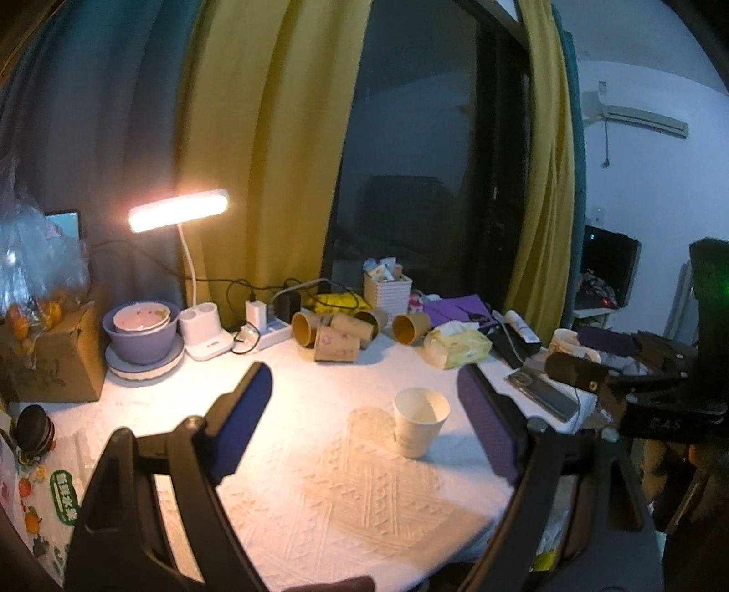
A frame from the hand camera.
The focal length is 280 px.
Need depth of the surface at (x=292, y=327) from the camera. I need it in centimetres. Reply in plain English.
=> The distance between the lens and the surface at (x=292, y=327) is 59.7 centimetres.
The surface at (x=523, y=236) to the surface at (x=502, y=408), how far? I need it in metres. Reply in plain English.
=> The estimated distance from the surface at (x=502, y=408) to the surface at (x=523, y=236) is 1.186 metres.
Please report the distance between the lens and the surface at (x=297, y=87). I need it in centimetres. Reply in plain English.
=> From where the picture was taken, the surface at (x=297, y=87) is about 43.0 centimetres away.
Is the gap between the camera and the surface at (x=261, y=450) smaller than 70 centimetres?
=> yep
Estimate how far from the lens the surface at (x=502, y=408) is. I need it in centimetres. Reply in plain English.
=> The estimated depth of the surface at (x=502, y=408) from the camera is 8.1 centimetres.
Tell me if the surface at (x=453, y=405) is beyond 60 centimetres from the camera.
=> nope
